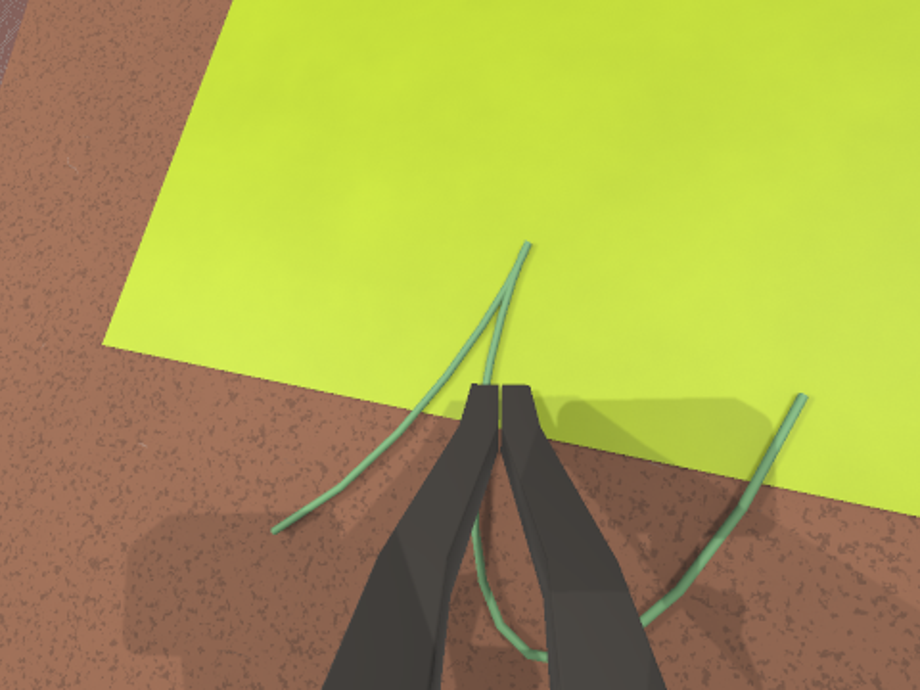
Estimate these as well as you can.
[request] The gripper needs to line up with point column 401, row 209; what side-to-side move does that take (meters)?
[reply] 0.044 metres to the left.
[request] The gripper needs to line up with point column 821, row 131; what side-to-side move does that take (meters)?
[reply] 0.121 metres to the right.
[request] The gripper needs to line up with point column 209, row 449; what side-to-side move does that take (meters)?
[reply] 0.123 metres to the left.
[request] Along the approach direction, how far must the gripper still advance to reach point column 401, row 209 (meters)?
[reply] 0.071 metres.
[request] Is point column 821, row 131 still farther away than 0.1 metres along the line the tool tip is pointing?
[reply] No.
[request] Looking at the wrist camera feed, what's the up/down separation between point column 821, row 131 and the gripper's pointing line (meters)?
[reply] 0.082 metres up.
